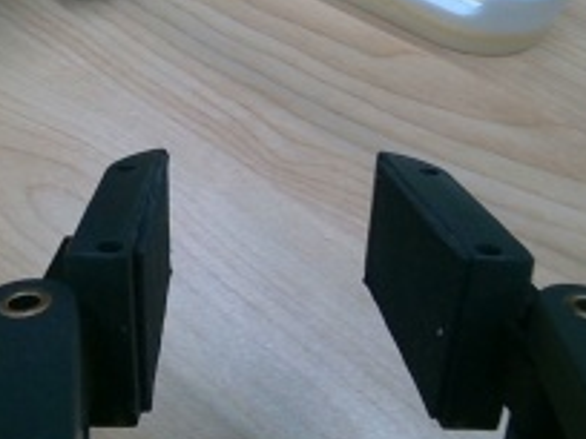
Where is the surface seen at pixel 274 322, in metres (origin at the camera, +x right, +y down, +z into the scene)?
(-0.005, 0.025, 0.153)

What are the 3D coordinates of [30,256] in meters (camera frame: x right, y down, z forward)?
(-0.066, 0.010, 0.152)

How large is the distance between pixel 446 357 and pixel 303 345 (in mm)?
73

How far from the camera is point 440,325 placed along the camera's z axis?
0.082 metres

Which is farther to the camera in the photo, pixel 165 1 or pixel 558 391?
pixel 165 1

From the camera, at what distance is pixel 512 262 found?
76 millimetres

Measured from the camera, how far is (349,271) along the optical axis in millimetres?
166

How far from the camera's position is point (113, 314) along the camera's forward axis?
74 mm

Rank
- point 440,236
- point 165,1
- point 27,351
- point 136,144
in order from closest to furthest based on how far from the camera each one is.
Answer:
1. point 27,351
2. point 440,236
3. point 136,144
4. point 165,1

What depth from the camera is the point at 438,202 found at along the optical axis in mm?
89

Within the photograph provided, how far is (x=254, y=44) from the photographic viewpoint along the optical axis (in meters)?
0.213

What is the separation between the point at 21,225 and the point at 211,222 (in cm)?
5.0

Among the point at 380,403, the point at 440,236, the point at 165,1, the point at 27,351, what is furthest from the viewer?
the point at 165,1

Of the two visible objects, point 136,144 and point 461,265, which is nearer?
point 461,265

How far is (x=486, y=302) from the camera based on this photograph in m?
0.078

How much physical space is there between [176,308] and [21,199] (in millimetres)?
53

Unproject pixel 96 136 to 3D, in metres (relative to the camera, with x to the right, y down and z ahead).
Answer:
(-0.058, -0.025, 0.178)

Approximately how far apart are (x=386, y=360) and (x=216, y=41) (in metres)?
0.121

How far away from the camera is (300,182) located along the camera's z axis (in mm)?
181

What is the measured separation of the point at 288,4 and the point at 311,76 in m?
0.040

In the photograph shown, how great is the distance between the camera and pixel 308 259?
166 mm

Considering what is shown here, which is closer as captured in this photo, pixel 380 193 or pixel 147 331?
pixel 147 331
